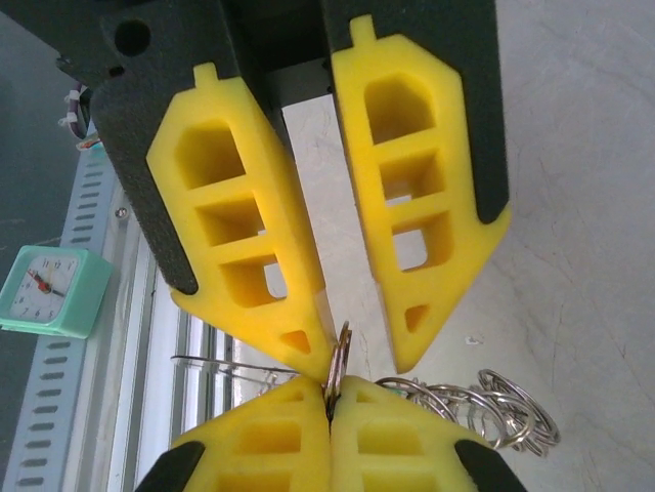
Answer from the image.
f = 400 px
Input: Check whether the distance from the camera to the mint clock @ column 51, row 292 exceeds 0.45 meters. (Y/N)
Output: N.
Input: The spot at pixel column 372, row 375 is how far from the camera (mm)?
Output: It's about 264 millimeters away.
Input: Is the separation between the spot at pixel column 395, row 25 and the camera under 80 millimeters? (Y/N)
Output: Y.
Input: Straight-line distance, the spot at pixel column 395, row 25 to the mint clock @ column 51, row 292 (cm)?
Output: Best guess: 30.9 centimeters.
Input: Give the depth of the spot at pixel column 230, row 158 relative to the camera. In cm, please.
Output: It's roughly 7.8 centimeters from the lens.
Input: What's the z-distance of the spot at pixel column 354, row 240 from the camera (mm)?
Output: Roughly 306 millimeters from the viewpoint.
